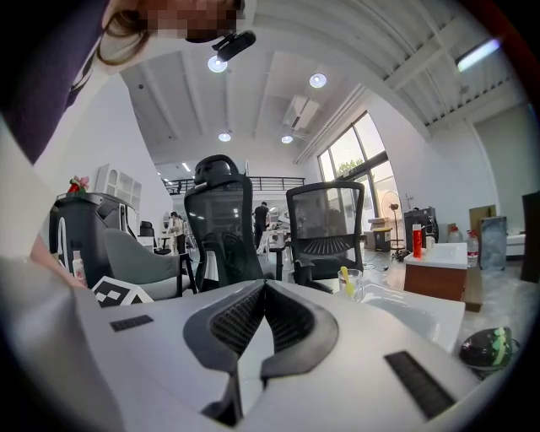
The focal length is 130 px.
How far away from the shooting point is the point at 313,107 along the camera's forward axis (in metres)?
3.624

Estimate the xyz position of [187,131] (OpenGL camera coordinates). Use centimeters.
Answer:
(-374.3, 400.1, -462.8)

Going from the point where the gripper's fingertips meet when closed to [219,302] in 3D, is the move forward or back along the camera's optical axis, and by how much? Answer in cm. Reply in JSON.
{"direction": "back", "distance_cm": 3.8}

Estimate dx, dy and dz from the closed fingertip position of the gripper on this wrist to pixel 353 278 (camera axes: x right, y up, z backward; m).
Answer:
(0.274, -0.139, -0.228)

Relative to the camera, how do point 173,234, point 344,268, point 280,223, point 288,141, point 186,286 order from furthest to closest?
point 288,141
point 173,234
point 280,223
point 186,286
point 344,268

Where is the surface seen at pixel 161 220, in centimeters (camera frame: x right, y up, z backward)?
(-303.0, -8.0, -298.1)

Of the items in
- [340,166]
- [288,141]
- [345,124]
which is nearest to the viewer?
[345,124]

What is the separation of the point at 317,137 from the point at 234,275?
5873 millimetres

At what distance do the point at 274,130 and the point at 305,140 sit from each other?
1.550 meters

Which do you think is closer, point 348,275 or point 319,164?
point 348,275

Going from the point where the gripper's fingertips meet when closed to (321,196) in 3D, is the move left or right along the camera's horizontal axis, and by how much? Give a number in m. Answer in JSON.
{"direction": "right", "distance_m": 0.306}

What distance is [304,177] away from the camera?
643.6 cm

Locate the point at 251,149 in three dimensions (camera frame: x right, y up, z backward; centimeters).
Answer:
(-85.5, 325.9, -564.7)

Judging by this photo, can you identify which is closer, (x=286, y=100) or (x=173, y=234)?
(x=173, y=234)

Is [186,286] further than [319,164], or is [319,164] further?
[319,164]

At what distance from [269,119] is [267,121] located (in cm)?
14.0

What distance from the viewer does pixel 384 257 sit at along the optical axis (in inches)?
75.32

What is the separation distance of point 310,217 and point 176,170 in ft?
22.072

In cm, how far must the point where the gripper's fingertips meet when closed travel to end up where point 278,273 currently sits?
71.0

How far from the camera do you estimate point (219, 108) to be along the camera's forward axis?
13.068 feet

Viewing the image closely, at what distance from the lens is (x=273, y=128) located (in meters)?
5.265

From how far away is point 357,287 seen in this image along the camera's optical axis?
0.340 m

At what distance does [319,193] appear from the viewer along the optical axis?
679 millimetres

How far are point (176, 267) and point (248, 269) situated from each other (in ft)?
1.254

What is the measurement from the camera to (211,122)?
4565mm

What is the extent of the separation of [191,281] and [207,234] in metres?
0.337

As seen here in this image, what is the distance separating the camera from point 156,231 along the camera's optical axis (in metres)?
2.681
